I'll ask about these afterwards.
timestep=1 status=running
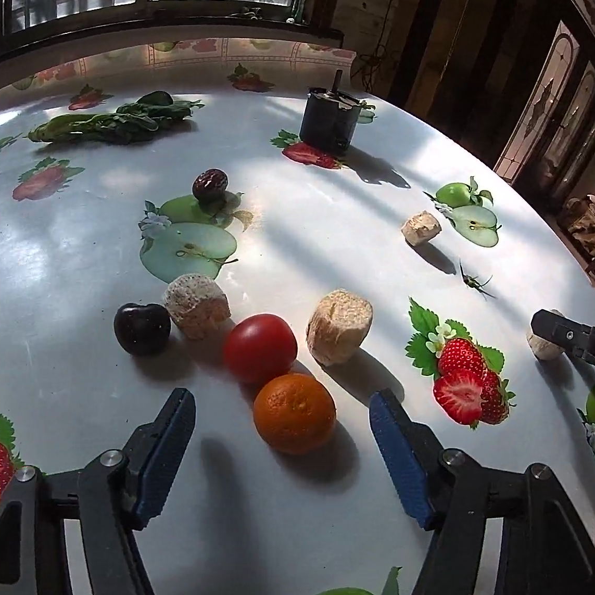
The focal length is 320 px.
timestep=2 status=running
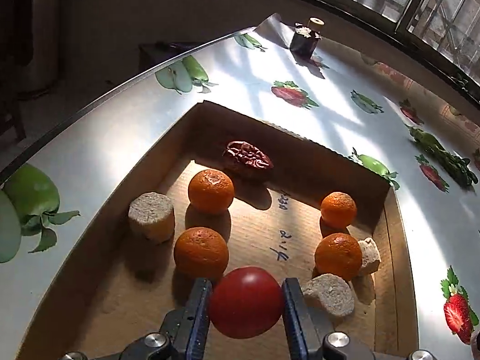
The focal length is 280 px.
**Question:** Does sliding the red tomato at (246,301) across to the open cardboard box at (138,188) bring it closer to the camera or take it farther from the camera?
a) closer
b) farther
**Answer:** b) farther

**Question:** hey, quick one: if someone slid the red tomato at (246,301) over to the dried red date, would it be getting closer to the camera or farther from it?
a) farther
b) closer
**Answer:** a) farther

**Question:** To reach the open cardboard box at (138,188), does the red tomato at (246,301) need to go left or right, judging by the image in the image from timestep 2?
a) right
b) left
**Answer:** b) left

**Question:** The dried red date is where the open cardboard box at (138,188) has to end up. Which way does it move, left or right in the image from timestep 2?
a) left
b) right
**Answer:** b) right

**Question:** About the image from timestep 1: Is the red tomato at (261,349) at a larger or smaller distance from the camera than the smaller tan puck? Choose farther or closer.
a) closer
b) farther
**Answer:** a) closer

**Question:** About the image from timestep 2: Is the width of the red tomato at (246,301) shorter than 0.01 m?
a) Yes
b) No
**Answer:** b) No

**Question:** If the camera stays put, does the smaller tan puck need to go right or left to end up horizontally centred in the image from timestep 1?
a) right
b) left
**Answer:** b) left

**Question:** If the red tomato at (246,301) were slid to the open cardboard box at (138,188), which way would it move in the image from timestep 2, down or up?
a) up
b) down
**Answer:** a) up

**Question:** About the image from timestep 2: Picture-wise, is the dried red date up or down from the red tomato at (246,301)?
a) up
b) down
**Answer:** a) up

